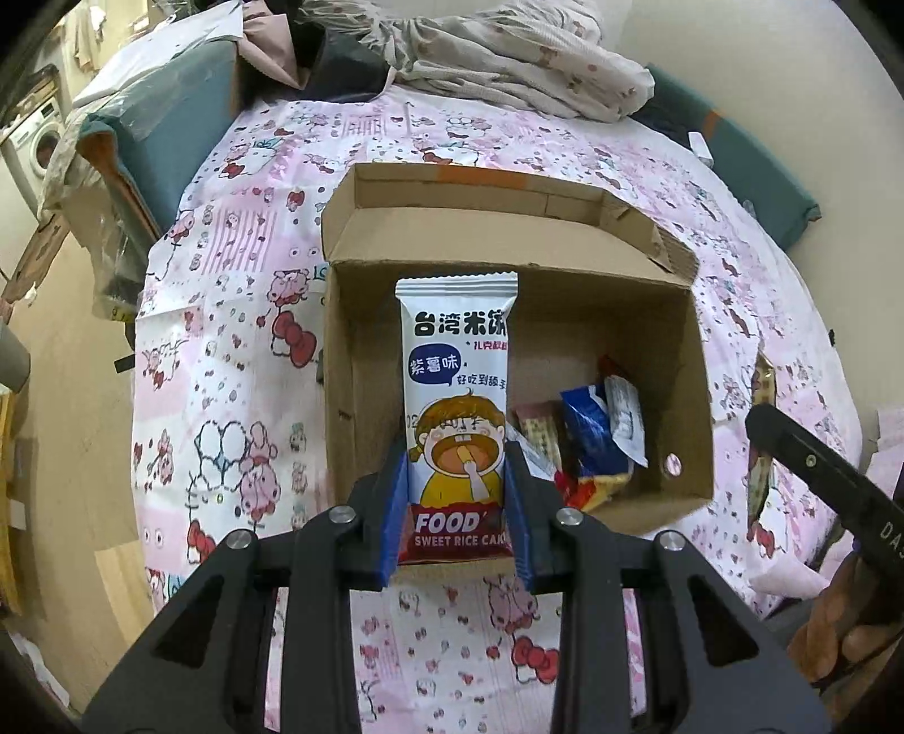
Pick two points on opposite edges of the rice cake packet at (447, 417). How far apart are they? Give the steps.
Real size ≈ 3.3 cm
Edge pixels: (406, 418), (505, 417)
Size in the image = √((505 - 406)² + (418 - 417)²) = 99 px
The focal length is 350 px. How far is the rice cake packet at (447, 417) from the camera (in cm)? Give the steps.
Depth = focal length · real size / size in the image = 350 · 3.3 / 99 = 11.7 cm
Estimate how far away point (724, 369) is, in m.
0.372
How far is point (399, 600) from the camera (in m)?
0.225
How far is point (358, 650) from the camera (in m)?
0.194
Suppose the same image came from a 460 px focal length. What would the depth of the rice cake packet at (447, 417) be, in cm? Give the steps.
Depth = focal length · real size / size in the image = 460 · 3.3 / 99 = 15.3 cm
